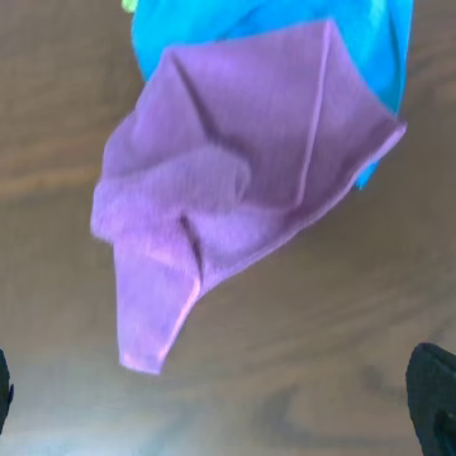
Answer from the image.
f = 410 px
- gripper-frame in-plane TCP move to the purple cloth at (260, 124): 42 millimeters to the right, 12 millimeters up
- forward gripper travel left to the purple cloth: 241 millimeters
